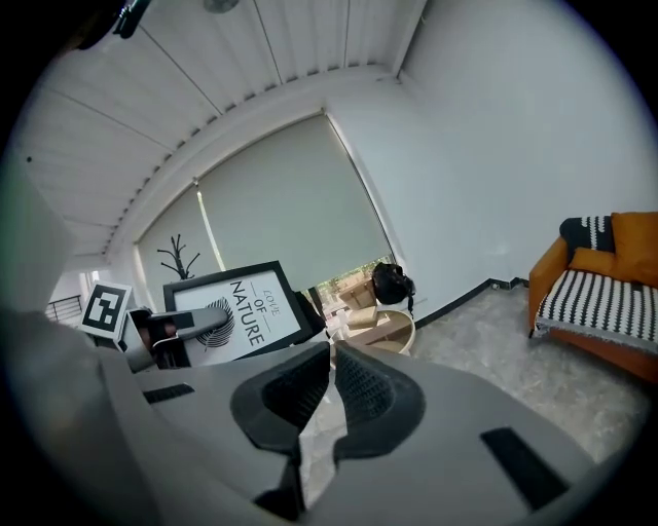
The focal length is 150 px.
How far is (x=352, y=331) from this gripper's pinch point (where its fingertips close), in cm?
123.8

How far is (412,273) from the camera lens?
1.391 m

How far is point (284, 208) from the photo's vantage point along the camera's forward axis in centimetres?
156.3

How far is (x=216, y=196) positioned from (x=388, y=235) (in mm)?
2054

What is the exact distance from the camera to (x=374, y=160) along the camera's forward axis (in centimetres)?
130.6

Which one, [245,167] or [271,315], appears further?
[245,167]

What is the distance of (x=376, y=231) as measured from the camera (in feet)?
5.188

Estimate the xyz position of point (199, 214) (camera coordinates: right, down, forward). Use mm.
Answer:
(-1635, -659, 1581)

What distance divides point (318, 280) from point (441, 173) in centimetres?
176.3

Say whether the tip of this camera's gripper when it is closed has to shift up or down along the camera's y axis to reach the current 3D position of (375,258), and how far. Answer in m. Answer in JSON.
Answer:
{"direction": "up", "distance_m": 0.138}

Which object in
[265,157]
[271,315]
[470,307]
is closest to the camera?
[271,315]

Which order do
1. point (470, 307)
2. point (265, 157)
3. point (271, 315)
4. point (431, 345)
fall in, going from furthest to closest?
point (265, 157) > point (470, 307) > point (431, 345) > point (271, 315)

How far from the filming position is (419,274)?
1.392 m

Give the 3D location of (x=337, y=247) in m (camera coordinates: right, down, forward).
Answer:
(0.079, -0.199, 1.593)

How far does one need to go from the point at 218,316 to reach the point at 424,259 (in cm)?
160.3

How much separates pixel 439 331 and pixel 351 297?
3.085 ft

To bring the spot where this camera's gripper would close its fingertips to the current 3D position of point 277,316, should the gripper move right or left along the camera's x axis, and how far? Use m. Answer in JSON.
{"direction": "left", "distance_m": 0.087}

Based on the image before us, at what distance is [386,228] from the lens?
60.83 inches

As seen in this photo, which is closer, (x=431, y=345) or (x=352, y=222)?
(x=431, y=345)

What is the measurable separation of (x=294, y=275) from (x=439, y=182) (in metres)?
1.822

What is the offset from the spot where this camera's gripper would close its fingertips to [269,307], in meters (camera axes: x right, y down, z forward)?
(-0.099, 0.020, 0.156)

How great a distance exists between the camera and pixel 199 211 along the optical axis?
5.175 feet

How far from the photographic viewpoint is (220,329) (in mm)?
205

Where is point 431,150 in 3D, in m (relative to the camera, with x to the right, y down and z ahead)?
(1.095, -1.258, 1.287)

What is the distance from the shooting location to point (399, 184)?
1.322 metres

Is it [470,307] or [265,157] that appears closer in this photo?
[470,307]

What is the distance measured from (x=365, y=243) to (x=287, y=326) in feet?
4.714
